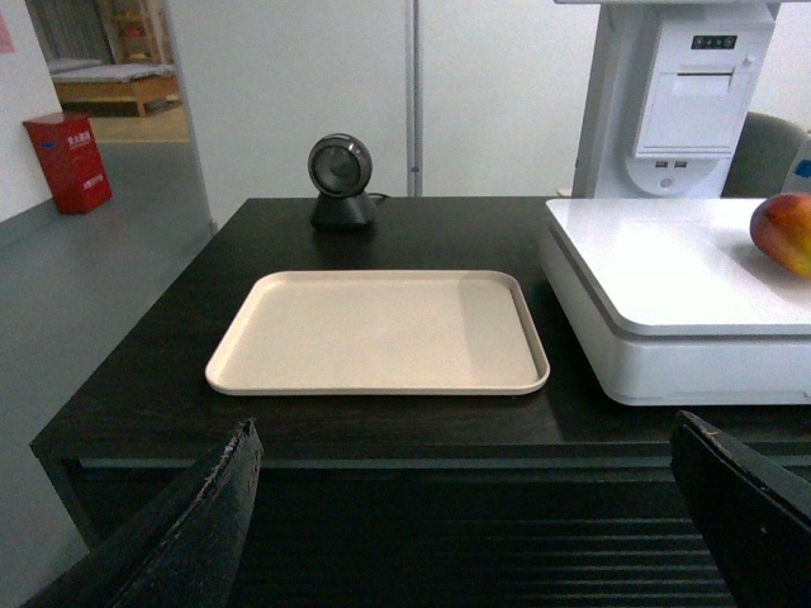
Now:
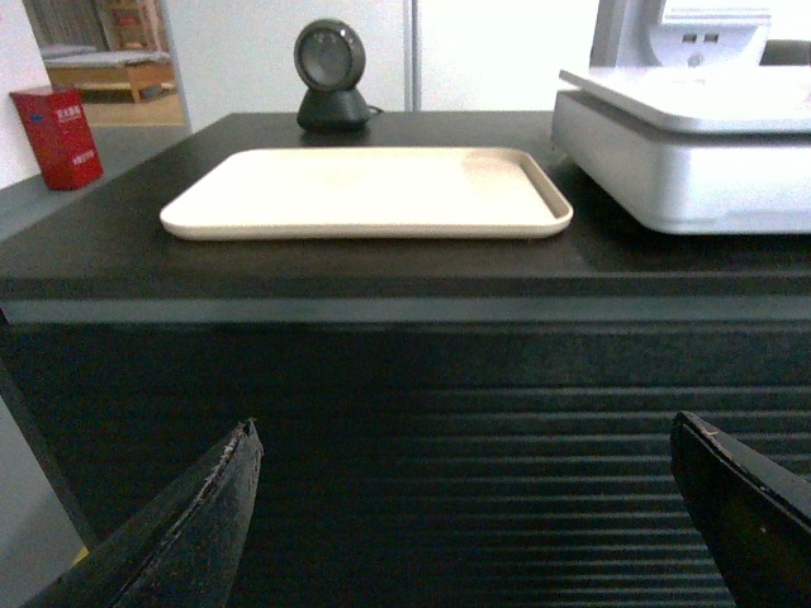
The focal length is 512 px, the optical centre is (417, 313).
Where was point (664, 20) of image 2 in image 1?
[638, 155]
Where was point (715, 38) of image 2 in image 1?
[684, 165]
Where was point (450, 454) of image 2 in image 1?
[447, 567]
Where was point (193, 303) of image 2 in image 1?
hidden
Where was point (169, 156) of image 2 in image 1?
[199, 266]
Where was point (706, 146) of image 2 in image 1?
[652, 343]
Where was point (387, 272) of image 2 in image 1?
[396, 436]
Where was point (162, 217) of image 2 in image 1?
[207, 374]
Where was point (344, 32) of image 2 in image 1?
[351, 146]
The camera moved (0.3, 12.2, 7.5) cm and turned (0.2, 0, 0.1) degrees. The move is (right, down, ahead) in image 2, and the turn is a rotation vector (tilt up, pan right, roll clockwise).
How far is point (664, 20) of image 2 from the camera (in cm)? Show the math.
Match in image 1: (638, 155)
Lens distortion: small
Corrected for the turn = (638, 155) rotated by (-0.2, 0, -0.1) degrees = (637, 157)
Disparity in y = 157 - 20 = 137 px
Pixels from centre = 157 - 313 = -156 px
Depth = (focal length * move down - pixels from centre * move ahead) / disparity = (512 * 12.2 - (-156) * 7.5) / 137 = (6246.4 - (-1170)) / 137 = 7416.4 / 137 = 54.1 cm
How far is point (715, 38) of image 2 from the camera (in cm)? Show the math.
Match in image 1: (684, 165)
Lens distortion: small
Corrected for the turn = (684, 165) rotated by (-0.2, 0, -0.1) degrees = (683, 166)
Disparity in y = 166 - 38 = 128 px
Pixels from centre = 166 - 313 = -147 px
Depth = (focal length * move down - pixels from centre * move ahead) / disparity = (512 * 12.2 - (-147) * 7.5) / 128 = (6246.4 - (-1102.5)) / 128 = 7348.9 / 128 = 57.4 cm
